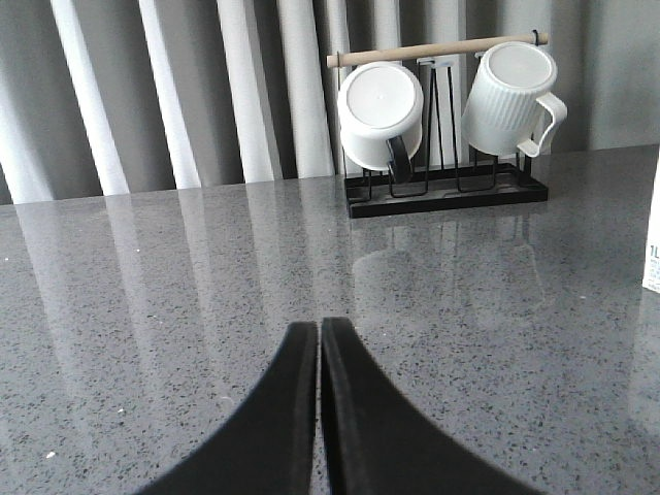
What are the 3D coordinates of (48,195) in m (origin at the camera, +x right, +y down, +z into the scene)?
(-0.425, -0.048, 0.778)

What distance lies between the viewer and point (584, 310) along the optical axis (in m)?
0.35

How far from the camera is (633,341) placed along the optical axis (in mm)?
314

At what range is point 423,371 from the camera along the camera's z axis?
0.31 m

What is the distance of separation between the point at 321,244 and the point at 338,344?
41.0 cm

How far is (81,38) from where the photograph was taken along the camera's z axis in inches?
27.09

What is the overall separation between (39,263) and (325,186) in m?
0.35

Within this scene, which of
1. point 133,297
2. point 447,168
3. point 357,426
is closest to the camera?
point 357,426

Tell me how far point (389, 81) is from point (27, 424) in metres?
0.41

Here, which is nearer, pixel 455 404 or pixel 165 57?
pixel 455 404

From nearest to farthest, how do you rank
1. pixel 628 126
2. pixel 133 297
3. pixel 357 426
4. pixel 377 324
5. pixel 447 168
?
pixel 357 426, pixel 377 324, pixel 133 297, pixel 447 168, pixel 628 126

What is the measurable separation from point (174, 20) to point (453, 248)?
0.49 m

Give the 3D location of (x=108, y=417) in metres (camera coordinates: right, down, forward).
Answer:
(-0.128, 0.110, 0.297)

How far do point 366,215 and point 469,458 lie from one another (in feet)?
1.67

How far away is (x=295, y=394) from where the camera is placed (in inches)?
3.19

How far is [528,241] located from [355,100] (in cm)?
21.3

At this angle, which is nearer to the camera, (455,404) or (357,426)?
(357,426)

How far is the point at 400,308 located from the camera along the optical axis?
0.38 metres

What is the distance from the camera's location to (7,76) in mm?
713

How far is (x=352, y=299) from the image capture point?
396 mm

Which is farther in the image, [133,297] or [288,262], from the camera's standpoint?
[288,262]

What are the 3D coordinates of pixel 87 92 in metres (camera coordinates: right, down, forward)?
(-0.336, -0.186, 0.711)

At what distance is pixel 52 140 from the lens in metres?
0.76
